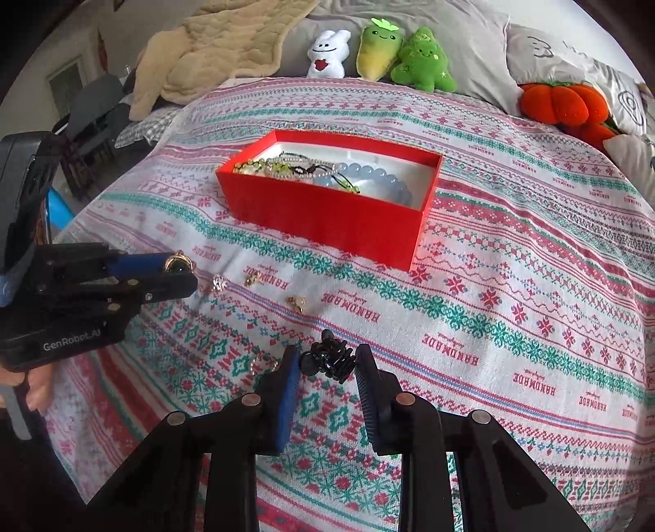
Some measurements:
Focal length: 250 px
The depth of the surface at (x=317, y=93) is 37.9cm.
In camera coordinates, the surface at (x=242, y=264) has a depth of 19.3cm.
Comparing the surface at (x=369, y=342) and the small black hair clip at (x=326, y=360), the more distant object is the surface at (x=369, y=342).
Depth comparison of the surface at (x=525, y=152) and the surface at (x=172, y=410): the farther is the surface at (x=525, y=152).
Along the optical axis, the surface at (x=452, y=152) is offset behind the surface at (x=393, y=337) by 12.6cm.
